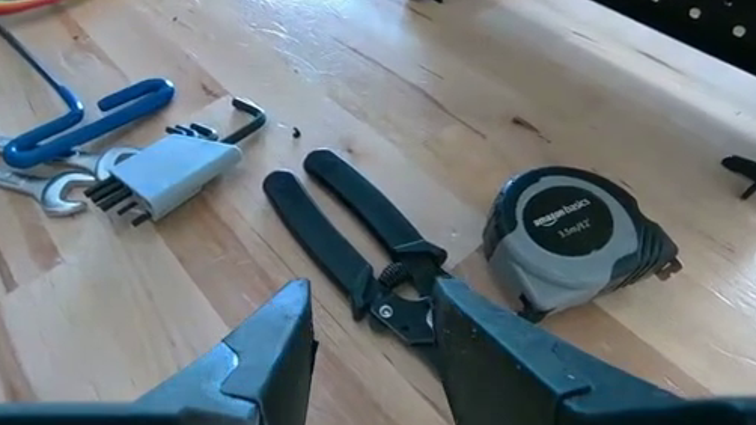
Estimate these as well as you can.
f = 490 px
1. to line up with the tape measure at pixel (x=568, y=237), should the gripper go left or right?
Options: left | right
right
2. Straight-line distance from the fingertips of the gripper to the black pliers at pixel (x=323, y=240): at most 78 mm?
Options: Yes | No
No
